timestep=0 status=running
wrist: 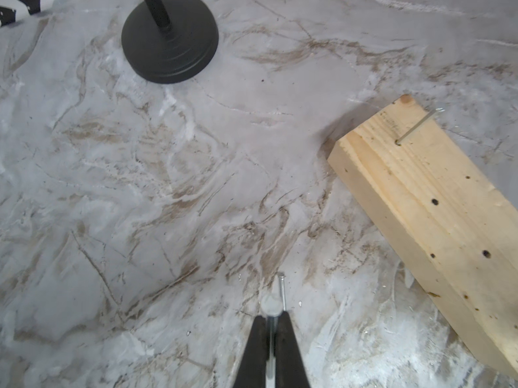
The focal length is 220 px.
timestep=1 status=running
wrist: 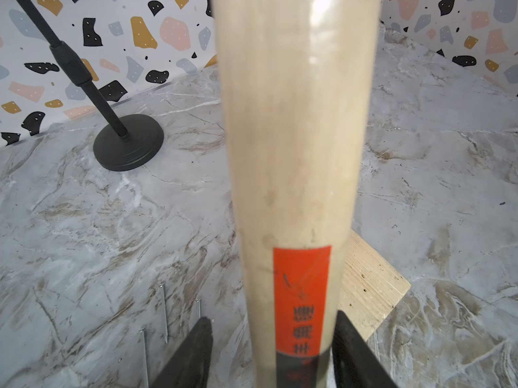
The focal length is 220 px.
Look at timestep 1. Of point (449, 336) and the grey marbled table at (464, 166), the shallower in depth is point (449, 336).
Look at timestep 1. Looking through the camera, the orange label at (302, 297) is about 6.0 cm away.
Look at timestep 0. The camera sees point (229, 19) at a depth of 28.1 cm.
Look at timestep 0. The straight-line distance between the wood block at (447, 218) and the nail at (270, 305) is 15.5 cm.
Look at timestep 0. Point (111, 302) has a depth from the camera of 20.5 cm.
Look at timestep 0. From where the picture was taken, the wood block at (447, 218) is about 16.5 cm away.
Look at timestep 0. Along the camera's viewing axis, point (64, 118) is 26.0 cm out.
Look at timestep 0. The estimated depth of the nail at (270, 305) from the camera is 19.3 cm.
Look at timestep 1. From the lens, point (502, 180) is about 29.9 cm away.
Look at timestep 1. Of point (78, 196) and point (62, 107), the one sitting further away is point (62, 107).
